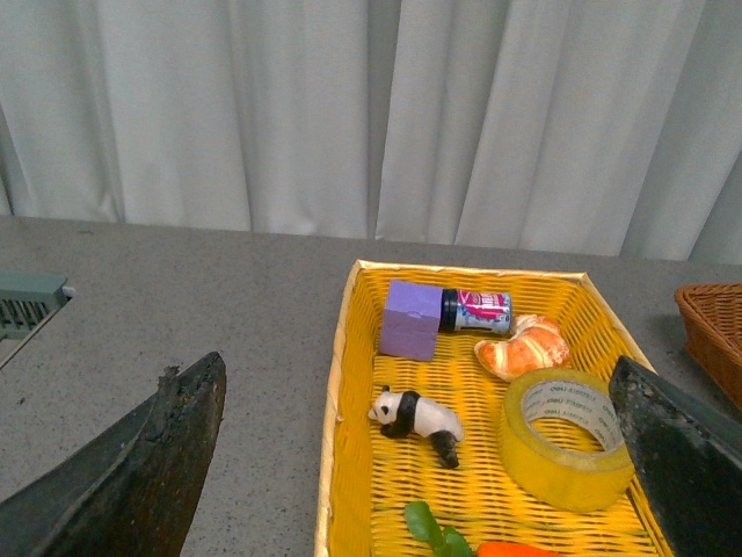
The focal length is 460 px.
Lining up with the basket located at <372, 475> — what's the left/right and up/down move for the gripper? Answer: 0.8 centimeters to the left, then 25.7 centimeters down.
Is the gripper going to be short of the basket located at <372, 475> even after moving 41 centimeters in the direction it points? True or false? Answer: False.
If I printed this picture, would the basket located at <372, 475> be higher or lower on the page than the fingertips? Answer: Lower.
